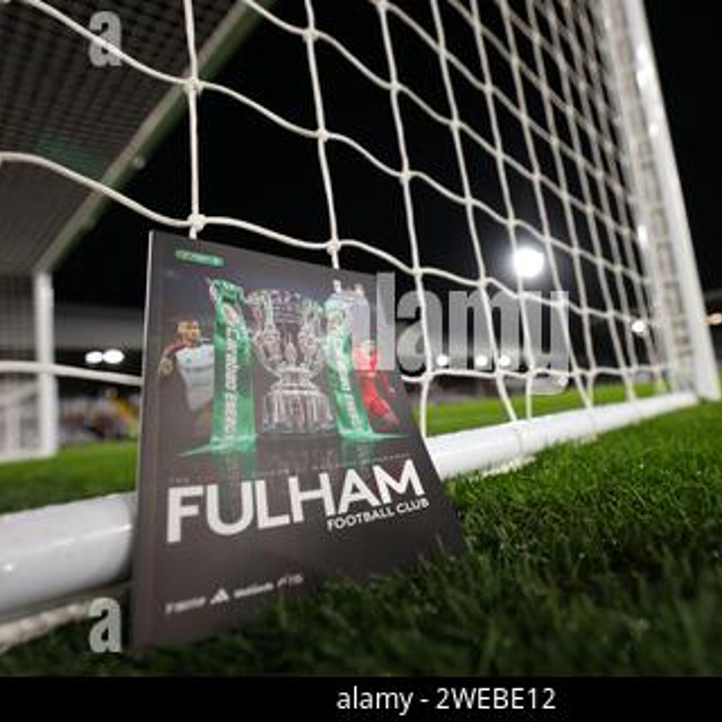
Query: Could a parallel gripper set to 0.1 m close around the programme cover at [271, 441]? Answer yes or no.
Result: no
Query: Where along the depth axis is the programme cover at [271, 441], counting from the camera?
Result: around 41.5 cm
